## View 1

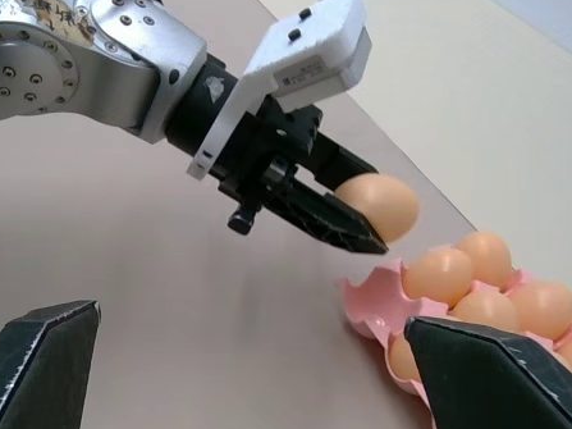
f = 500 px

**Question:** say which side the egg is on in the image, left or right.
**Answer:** Right.

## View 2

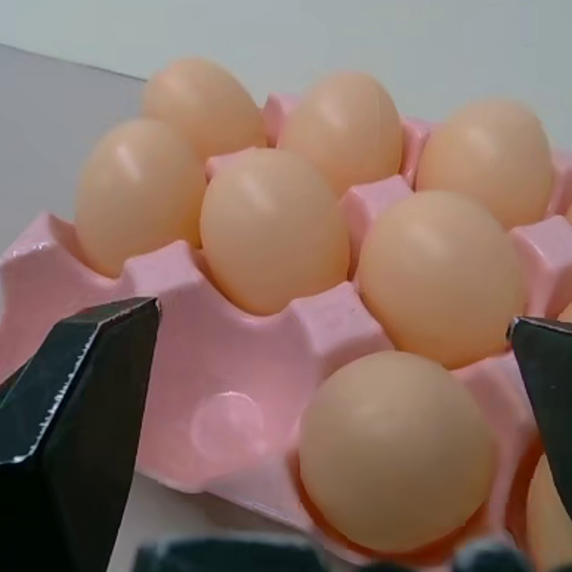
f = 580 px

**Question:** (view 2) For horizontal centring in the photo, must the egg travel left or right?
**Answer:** Left.

